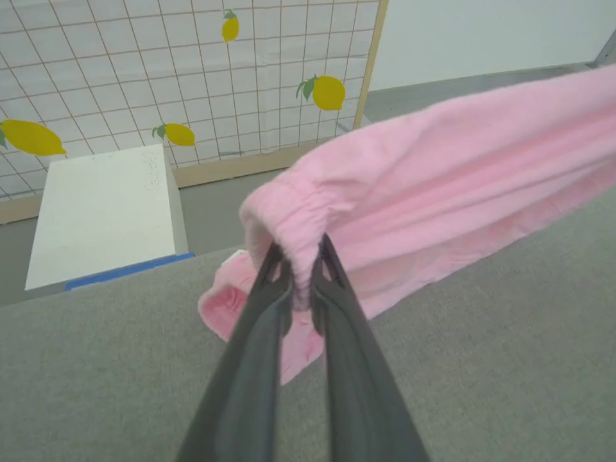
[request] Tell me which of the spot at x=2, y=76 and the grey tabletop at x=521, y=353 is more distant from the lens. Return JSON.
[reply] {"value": "spot at x=2, y=76"}
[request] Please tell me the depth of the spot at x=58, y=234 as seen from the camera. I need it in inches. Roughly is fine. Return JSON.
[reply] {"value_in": 19}
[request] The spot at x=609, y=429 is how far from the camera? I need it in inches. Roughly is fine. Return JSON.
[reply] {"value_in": 7}
